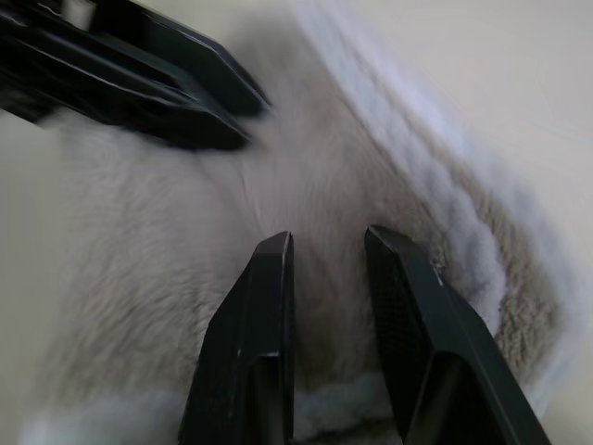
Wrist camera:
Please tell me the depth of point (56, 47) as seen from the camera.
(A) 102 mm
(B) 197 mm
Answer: (A)
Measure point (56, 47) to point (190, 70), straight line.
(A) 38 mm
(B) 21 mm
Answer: (A)
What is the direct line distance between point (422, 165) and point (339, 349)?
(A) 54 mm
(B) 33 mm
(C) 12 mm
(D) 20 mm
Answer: (A)
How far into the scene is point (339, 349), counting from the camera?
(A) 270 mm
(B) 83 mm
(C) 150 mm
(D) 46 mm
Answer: (B)
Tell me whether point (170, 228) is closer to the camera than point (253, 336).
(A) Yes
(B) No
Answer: (B)
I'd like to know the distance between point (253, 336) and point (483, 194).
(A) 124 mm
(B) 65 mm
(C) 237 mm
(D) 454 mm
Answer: (B)
